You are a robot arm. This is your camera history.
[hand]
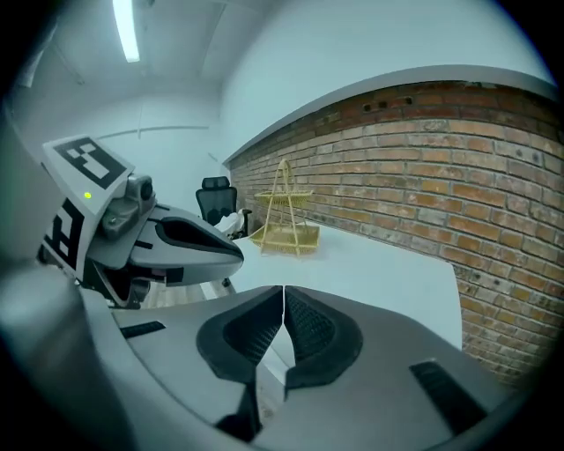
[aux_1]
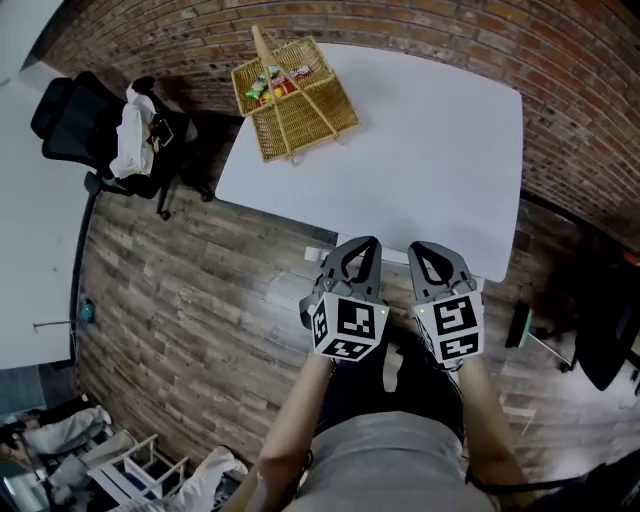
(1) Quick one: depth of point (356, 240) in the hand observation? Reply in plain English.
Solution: Its depth is about 22.9 inches.
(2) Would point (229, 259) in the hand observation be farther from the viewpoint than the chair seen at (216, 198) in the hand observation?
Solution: no
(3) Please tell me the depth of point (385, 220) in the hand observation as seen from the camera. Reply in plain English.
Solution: It's roughly 19.9 inches from the lens.
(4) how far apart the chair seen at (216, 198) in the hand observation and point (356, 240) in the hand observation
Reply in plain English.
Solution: Approximately 61.0 inches.
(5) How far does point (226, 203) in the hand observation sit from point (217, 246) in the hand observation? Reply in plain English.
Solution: It's about 64.2 inches.
